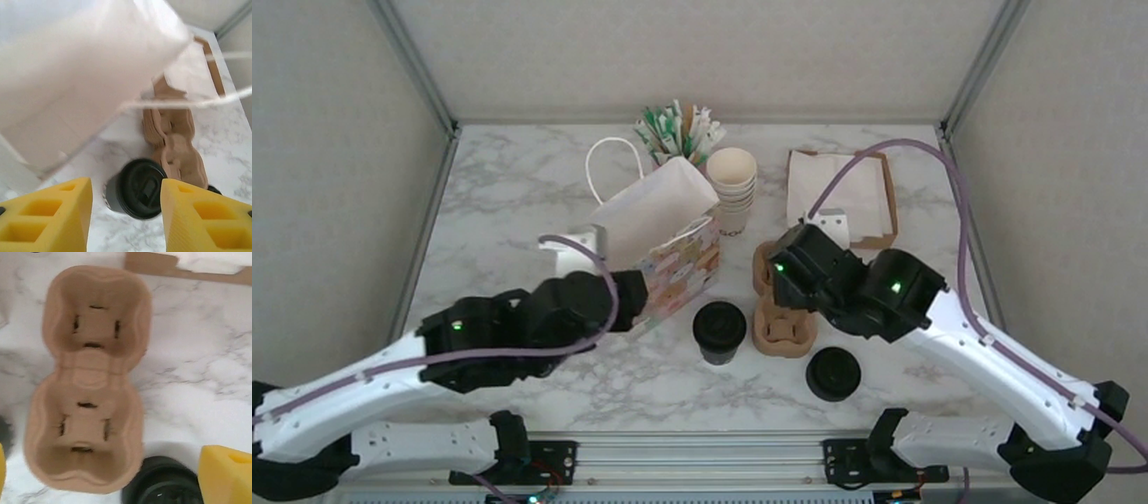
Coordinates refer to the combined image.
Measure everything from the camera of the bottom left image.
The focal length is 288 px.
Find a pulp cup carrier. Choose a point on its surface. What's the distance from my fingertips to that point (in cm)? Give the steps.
Where the fingertips would meet: pixel (101, 456), depth ≈ 9.3 cm
Pulp cup carrier: pixel (90, 412), depth ≈ 30.1 cm
Forward = object depth - fingertip depth = 30.1 - 9.3 = 20.8 cm
Right of the fingertips ≈ -1.1 cm
Down from the fingertips ≈ 3.2 cm
Distance = sqrt(forward^2 + right^2 + down^2) = sqrt(20.8^2 + (-1.1)^2 + 3.2^2) = 21.1 cm
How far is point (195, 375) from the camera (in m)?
0.35
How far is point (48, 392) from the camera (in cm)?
26.9
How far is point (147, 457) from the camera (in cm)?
32.8
